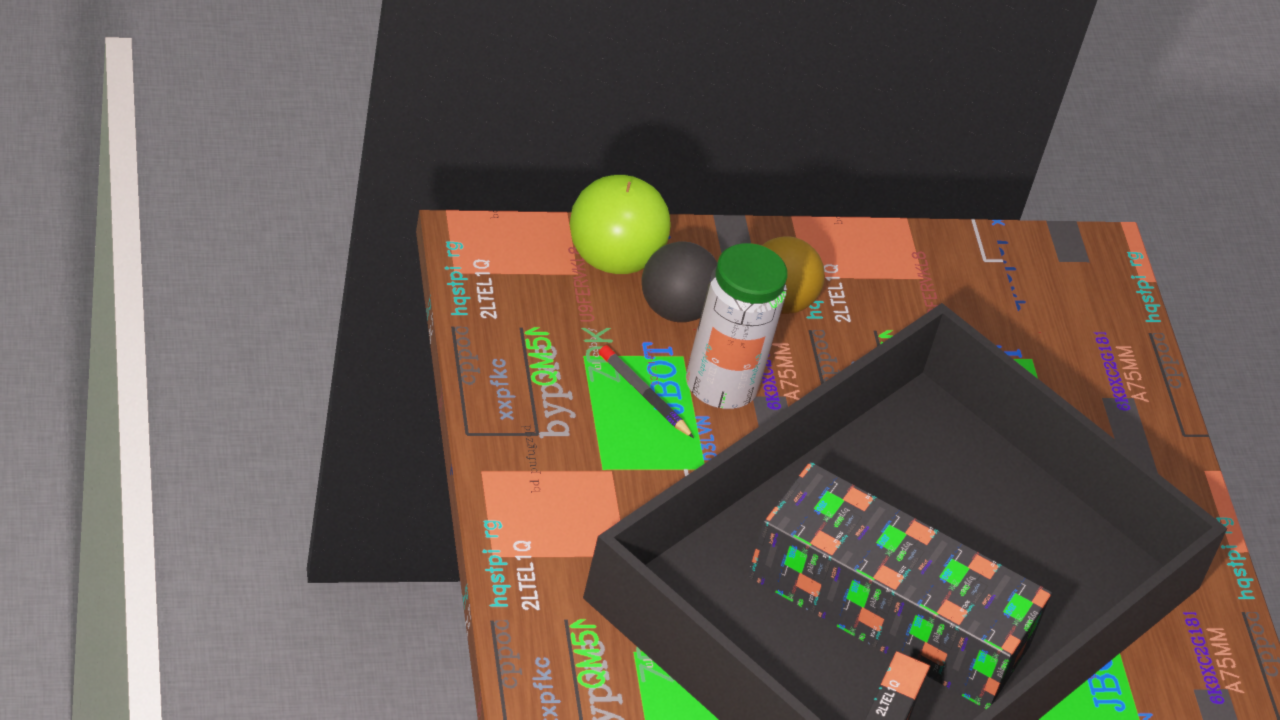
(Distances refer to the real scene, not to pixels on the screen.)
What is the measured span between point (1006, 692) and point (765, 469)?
0.855ft

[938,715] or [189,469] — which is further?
[189,469]

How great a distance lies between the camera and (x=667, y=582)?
2.39m

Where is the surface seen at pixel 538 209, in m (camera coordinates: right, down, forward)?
(-0.097, -0.144, 2.992)

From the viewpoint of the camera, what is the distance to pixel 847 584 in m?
2.35

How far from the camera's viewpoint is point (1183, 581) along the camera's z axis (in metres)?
2.42

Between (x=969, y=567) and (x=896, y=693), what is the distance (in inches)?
5.67

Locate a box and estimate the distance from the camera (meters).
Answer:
(898, 584), 2.334 meters

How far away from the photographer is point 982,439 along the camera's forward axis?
2.54 metres

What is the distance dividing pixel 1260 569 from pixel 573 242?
52.08 inches

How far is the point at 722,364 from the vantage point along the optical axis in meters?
2.48

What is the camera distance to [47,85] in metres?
3.83

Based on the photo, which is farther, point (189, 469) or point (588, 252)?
point (189, 469)

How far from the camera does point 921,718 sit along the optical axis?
2338mm

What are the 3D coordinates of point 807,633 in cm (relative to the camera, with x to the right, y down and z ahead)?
(12.8, 20.9, 237.6)

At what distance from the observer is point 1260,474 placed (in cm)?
371.2

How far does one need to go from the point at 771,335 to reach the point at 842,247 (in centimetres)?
22.7

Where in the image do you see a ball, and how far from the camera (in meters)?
(678, 280), 2.534 meters

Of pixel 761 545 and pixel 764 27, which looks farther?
pixel 764 27
